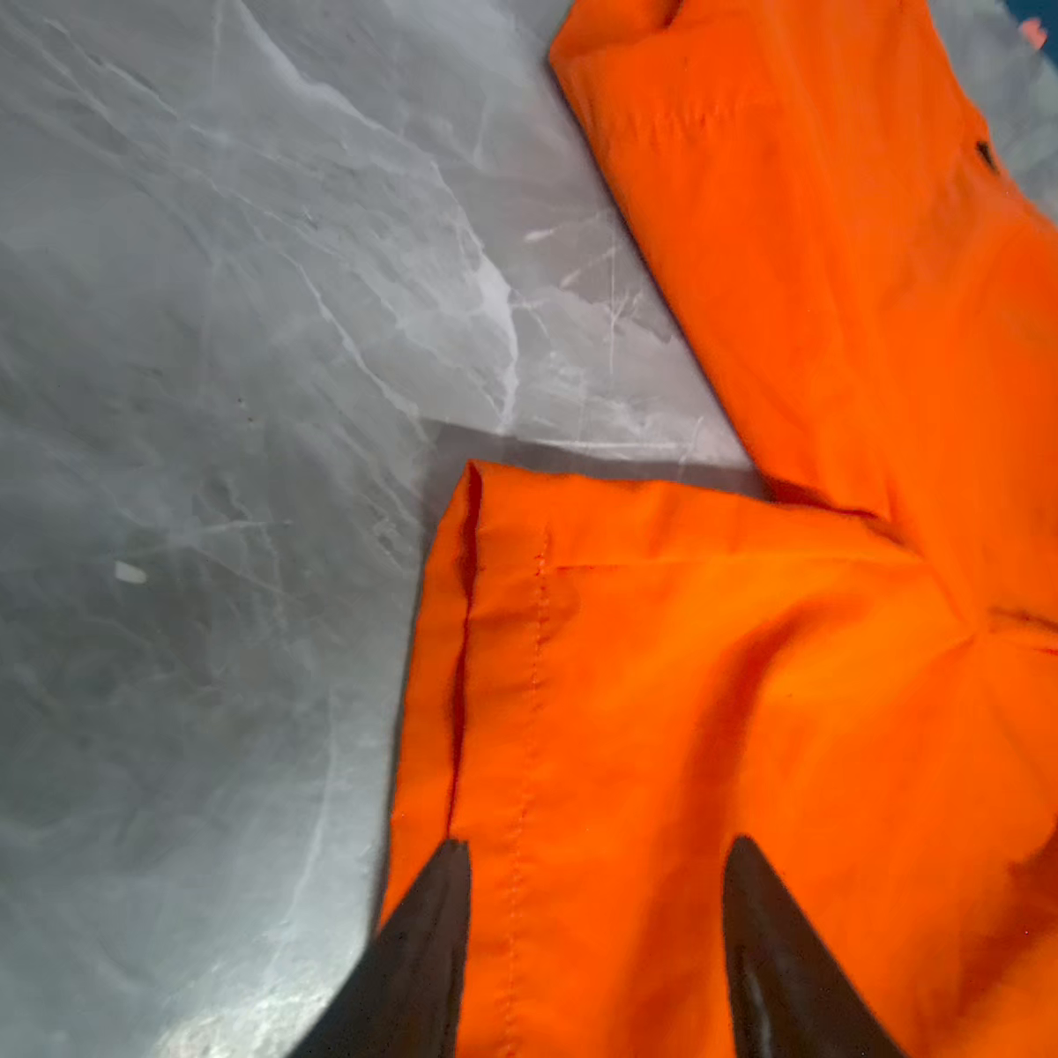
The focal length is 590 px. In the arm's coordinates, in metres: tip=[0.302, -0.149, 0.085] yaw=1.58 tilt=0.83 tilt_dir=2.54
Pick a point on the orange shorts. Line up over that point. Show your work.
Orange shorts: pixel (873, 674)
Spot straight below the gripper: (449, 793)
Gap right in the picture ≈ 0.178 m
Gap up in the picture ≈ 0.024 m
Picture right, in the arm's axes = (cos(yaw), sin(yaw)) = (cos(1.58), sin(1.58)) = (-0.009, 1.000)
Picture up, in the arm's axes = (-sin(yaw), cos(yaw)) = (-1.000, -0.009)
Move = gap right * picture right + gap up * picture up = 0.178 * (-0.009, 1.000) + 0.024 * (-1.000, -0.009) = (-0.026, 0.178) m
New position = tip + move = (0.302, -0.149) + (-0.026, 0.178) = (0.276, 0.029) m
Length of the move = sqrt((-0.026)^2 + 0.178^2) = 0.180 m
Lined up to begin with (within 0.02 m)? 0.180 >= 0.02, so no
